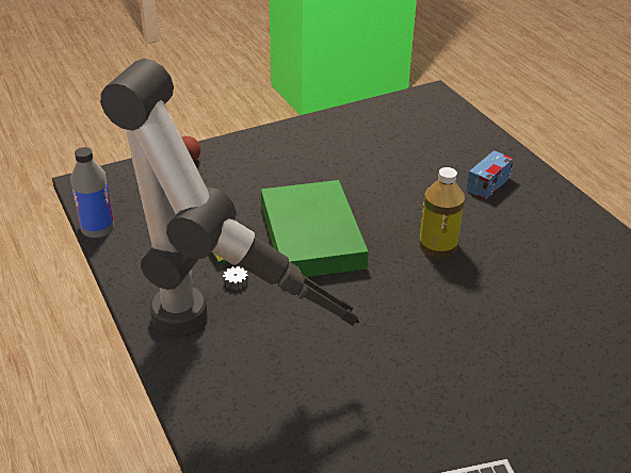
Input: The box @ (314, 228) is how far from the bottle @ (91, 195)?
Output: About 1.3 feet
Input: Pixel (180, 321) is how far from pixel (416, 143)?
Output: About 2.4 feet
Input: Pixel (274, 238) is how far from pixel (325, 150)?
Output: About 1.2 feet
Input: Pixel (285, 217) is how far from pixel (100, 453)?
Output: About 3.1 feet
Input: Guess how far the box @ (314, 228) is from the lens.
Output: About 5.0 feet
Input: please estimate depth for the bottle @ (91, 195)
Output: About 4.9 feet
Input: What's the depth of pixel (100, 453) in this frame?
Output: About 6.9 feet
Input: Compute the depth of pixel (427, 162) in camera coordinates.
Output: About 5.8 feet
